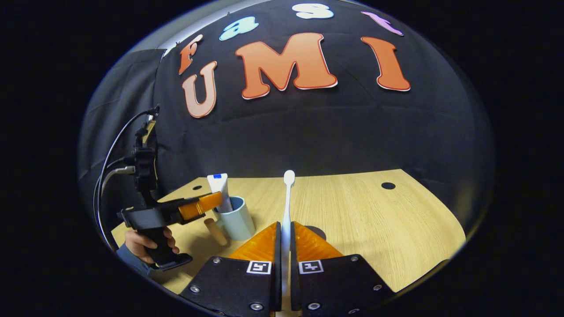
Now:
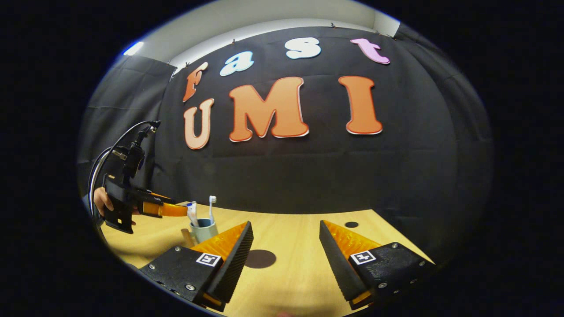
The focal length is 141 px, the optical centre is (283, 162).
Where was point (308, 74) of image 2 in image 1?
[327, 31]
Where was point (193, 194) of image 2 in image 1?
[205, 167]
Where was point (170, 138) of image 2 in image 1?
[170, 113]
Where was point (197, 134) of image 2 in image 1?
[201, 101]
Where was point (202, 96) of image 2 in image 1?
[201, 62]
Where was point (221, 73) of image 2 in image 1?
[221, 38]
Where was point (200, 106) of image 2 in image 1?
[200, 72]
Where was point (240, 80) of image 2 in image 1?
[246, 40]
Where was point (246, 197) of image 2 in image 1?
[268, 161]
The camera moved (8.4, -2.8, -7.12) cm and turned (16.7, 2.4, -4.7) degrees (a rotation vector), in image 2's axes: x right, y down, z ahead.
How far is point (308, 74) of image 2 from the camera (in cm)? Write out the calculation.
In image 1: (327, 31)
Lens distortion: too large to triangulate
Depth ~ 50.7 cm
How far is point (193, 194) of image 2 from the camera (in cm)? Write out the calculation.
In image 1: (205, 167)
Lens distortion: too large to triangulate
Depth ~ 71.8 cm
